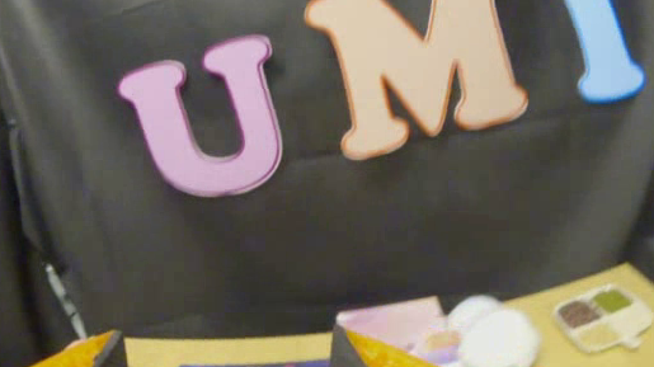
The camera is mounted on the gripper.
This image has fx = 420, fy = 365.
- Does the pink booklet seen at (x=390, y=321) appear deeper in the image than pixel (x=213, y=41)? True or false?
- False
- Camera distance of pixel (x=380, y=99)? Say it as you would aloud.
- Seventy-one centimetres
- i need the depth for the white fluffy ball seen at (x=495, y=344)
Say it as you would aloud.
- Forty-seven centimetres
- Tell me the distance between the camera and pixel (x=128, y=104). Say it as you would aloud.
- Seventy-five centimetres
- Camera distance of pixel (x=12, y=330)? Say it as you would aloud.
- Sixty-five centimetres
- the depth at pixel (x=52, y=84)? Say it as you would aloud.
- Seventy-five centimetres
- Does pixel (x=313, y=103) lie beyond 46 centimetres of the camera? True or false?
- True
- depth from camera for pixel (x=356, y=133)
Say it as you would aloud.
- Seventy-three centimetres
